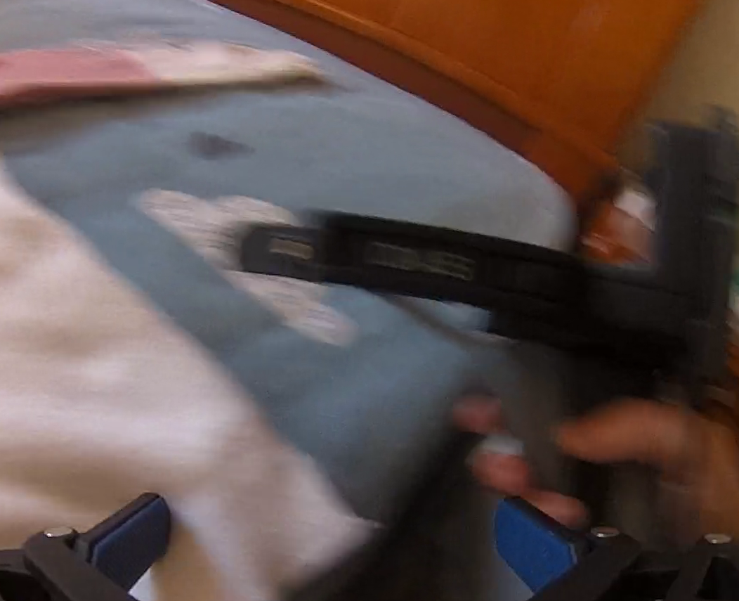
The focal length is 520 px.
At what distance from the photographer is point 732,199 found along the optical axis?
4.96 inches

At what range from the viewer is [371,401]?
217mm

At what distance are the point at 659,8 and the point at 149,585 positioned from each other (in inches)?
30.16

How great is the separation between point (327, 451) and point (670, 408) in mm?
125

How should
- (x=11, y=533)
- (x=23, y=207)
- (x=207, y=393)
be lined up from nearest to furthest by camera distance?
(x=11, y=533) → (x=207, y=393) → (x=23, y=207)

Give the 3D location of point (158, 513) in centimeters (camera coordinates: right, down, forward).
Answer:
(-5.4, 5.3, 11.7)

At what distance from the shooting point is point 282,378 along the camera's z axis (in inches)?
8.11

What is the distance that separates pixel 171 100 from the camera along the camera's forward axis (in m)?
0.354

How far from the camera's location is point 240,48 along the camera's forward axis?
496mm

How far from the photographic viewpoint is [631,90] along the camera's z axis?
58.0 centimetres

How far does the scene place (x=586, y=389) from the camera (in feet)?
0.544

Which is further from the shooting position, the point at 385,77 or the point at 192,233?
the point at 385,77

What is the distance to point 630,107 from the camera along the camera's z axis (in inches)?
23.14

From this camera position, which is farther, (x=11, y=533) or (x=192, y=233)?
(x=192, y=233)

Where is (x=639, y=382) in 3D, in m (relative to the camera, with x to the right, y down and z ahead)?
(0.093, 0.025, 0.160)

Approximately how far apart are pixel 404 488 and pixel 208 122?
28.3 cm

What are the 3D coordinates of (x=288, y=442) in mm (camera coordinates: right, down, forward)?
(-29, 51, 183)

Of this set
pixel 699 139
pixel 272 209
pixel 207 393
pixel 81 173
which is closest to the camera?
pixel 699 139

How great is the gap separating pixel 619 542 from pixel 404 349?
0.172 m

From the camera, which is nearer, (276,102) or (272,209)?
(272,209)

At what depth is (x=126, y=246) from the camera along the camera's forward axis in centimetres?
22.2

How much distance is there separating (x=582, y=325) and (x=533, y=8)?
0.617m

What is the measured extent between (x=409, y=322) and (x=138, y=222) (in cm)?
14.6
